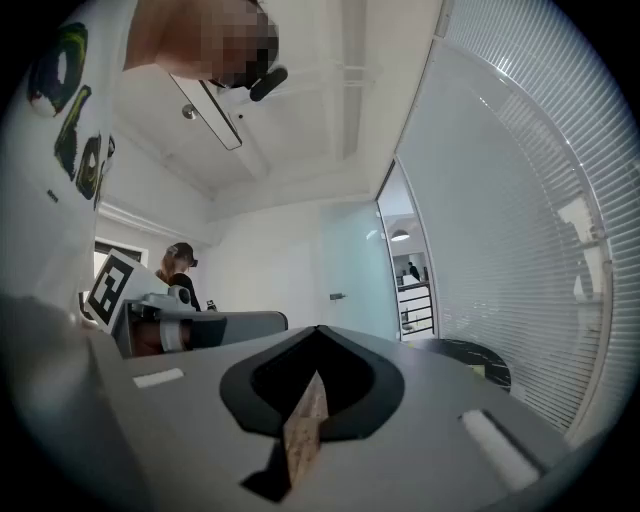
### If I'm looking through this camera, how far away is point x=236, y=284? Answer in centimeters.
That's 217.7 centimeters.

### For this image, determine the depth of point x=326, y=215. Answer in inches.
I'd estimate 87.1 inches.

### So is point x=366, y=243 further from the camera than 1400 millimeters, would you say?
Yes

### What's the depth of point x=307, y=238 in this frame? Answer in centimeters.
It's about 218.1 centimeters away.

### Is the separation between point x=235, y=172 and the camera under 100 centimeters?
No

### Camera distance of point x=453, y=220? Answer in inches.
Depth: 30.1 inches.

